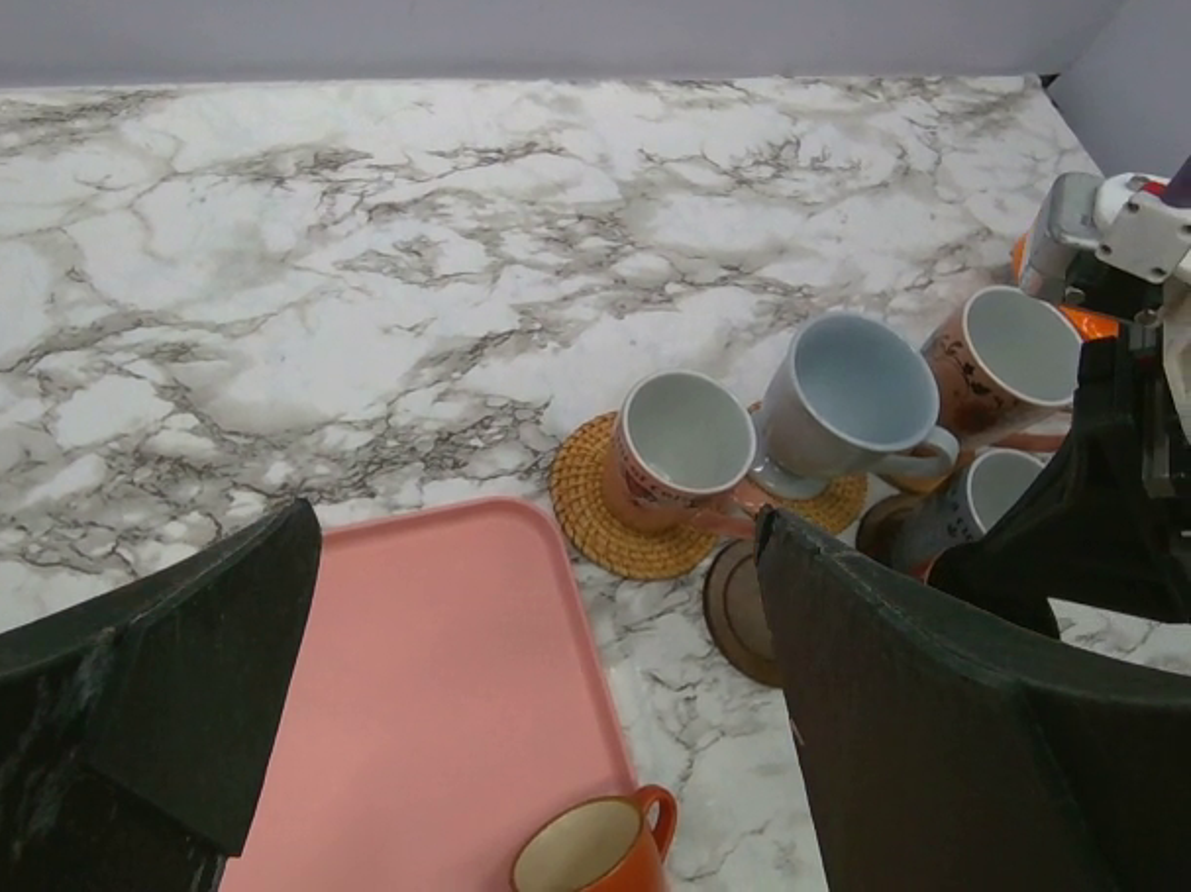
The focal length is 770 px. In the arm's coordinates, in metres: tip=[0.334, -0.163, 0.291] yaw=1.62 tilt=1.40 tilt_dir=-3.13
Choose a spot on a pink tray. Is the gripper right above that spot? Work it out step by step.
Pink tray: at (448, 724)
Going straight down, the gripper lands at: (442, 734)
Gap right in the picture ≈ 0.002 m
Gap up in the picture ≈ 0.005 m
Picture right, in the arm's axes = (cos(yaw), sin(yaw)) = (cos(1.62), sin(1.62)) = (-0.049, 0.999)
Picture up, in the arm's axes = (-sin(yaw), cos(yaw)) = (-0.999, -0.049)
Move = gap right · picture right + gap up · picture up = 0.002 · (-0.049, 0.999) + 0.005 · (-0.999, -0.049) = (-0.005, 0.002) m
Goal = tip + move = (0.334, -0.163) + (-0.005, 0.002) = (0.329, -0.161) m
Length of the move = √((-0.005)² + 0.002²) = 0.005 m
Lined up (within 0.02 m)? 0.005 < 0.02, so yes
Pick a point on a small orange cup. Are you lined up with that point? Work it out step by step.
Small orange cup: at (599, 847)
Going straight down, the gripper lands at: (442, 734)
Gap right in the picture ≈ 0.070 m
Gap up in the picture ≈ -0.050 m
Picture right, in the arm's axes = (cos(yaw), sin(yaw)) = (cos(1.62), sin(1.62)) = (-0.049, 0.999)
Picture up, in the arm's axes = (-sin(yaw), cos(yaw)) = (-0.999, -0.049)
Move = gap right · picture right + gap up · picture up = 0.070 · (-0.049, 0.999) + (-0.050) · (-0.999, -0.049) = (0.047, 0.072) m
Goal = tip + move = (0.334, -0.163) + (0.047, 0.072) = (0.381, -0.091) m
Length of the move = √(0.047² + 0.072²) = 0.086 m
Lined up (within 0.02 m)? 0.086 ≥ 0.02, so no
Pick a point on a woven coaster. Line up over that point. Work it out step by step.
Woven coaster: at (630, 553)
Going straight down, the gripper lands at: (442, 734)
Gap right in the picture ≈ 0.098 m
Gap up in the picture ≈ 0.099 m
Picture right, in the arm's axes = (cos(yaw), sin(yaw)) = (cos(1.62), sin(1.62)) = (-0.049, 0.999)
Picture up, in the arm's axes = (-sin(yaw), cos(yaw)) = (-0.999, -0.049)
Move = gap right · picture right + gap up · picture up = 0.098 · (-0.049, 0.999) + 0.099 · (-0.999, -0.049) = (-0.104, 0.093) m
Goal = tip + move = (0.334, -0.163) + (-0.104, 0.093) = (0.230, -0.070) m
Length of the move = √((-0.104)² + 0.093²) = 0.140 m
Already lined up (within 0.02 m)? 0.140 ≥ 0.02, so no
